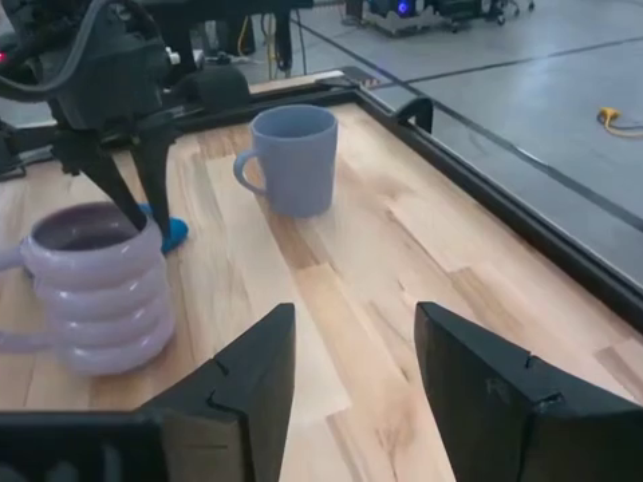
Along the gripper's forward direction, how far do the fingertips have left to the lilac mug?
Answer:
150 millimeters
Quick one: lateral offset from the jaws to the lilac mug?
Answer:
156 millimeters left
